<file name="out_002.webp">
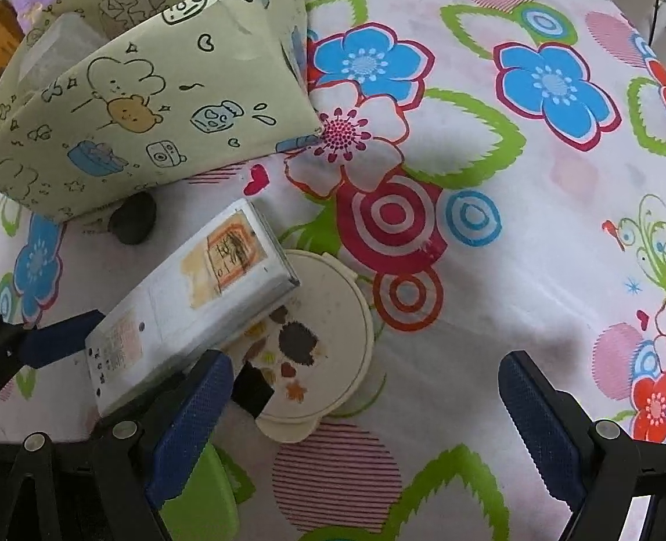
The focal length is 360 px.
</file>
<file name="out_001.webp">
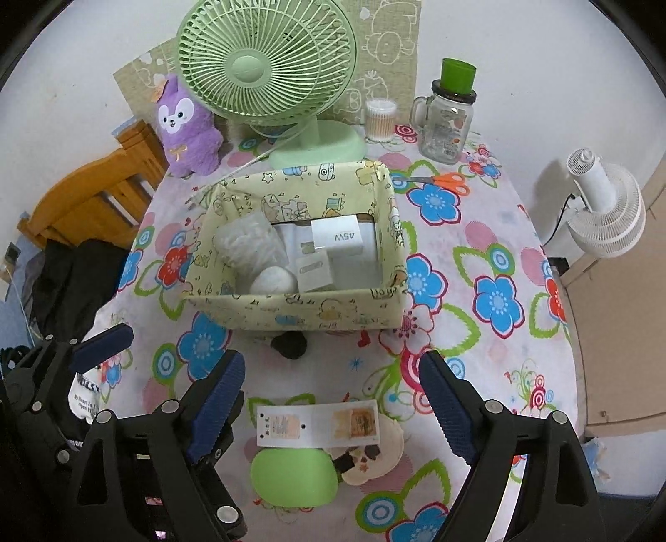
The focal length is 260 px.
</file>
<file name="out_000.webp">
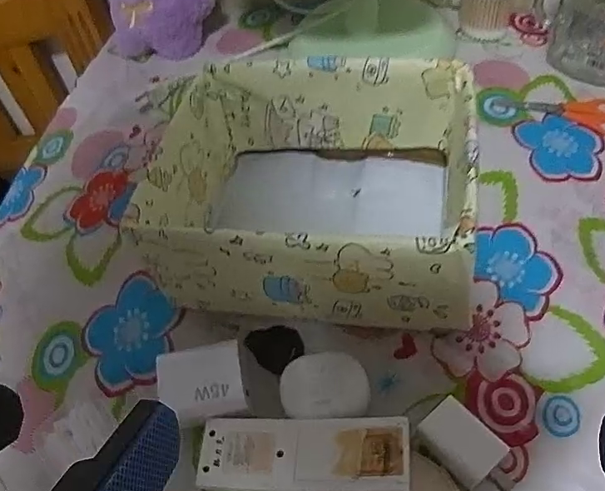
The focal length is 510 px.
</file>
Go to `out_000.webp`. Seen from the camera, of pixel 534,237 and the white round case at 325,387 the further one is pixel 534,237.
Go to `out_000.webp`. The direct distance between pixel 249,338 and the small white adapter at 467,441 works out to 16 centimeters.
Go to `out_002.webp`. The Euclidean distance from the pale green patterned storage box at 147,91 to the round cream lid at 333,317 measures 12 centimeters.
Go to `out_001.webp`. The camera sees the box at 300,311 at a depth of 21 centimeters.
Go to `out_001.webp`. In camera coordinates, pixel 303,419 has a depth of 22 centimeters.
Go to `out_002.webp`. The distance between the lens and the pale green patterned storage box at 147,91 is 11 centimeters.
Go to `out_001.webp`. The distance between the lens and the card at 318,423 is 21 centimeters.
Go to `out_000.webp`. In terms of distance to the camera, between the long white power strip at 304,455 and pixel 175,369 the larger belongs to pixel 175,369.
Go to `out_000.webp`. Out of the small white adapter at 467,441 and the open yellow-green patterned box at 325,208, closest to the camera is the small white adapter.
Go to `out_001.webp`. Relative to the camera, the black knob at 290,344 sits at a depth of 27 centimeters.
